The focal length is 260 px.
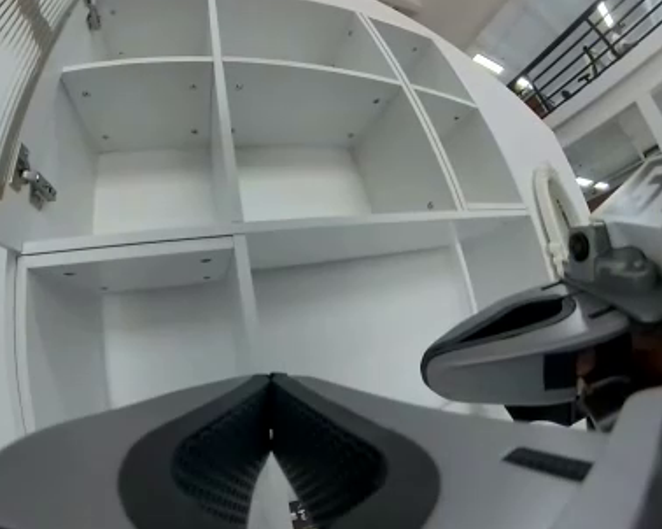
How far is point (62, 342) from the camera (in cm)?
23.6

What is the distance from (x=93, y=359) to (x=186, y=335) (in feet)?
0.587

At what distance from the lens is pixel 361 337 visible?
0.622 m

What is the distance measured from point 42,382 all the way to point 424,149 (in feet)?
2.384

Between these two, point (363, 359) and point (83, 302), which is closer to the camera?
point (83, 302)

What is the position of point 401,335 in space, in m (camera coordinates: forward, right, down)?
(0.672, 0.181, 0.177)

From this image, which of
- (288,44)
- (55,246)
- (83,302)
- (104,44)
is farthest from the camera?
(288,44)

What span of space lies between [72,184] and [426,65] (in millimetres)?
1034

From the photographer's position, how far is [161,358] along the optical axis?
1.397ft

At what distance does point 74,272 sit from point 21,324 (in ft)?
0.301

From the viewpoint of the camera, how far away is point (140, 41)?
43.7 cm

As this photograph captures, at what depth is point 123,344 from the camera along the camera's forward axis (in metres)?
0.397

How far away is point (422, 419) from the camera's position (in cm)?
7.3

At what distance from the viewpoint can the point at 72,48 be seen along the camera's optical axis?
23.6cm

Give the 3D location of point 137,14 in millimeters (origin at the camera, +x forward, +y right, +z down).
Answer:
(368, -426, -612)

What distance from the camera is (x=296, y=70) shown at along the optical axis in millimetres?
423

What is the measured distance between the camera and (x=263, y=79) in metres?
0.418

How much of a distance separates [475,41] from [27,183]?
612.4 centimetres

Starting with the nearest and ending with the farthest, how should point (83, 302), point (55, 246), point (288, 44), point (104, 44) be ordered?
point (55, 246), point (83, 302), point (104, 44), point (288, 44)

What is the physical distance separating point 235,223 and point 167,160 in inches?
14.95

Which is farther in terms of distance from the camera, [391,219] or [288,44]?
[288,44]

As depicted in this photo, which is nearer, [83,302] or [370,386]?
[83,302]

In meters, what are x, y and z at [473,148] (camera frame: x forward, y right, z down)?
(0.701, 0.415, -0.317)
